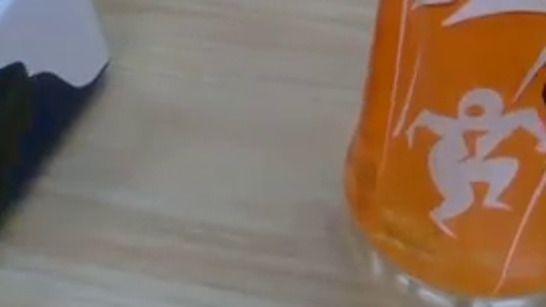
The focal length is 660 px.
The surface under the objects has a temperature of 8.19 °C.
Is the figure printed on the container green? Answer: No, it is white.
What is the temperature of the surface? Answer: 8.19 °C
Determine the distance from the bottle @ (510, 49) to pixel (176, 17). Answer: 18.8 cm.
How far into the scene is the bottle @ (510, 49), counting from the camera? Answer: 12.1 cm.
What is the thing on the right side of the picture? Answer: An orange bottle or similar container
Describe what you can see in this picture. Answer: A clear container with orange contents and white printed artwork stands on a pale wood-grain surface, cut off by the right edge. At the upper left is part of a white and black object with a wavy border between the two colours. The view is a little blurry.
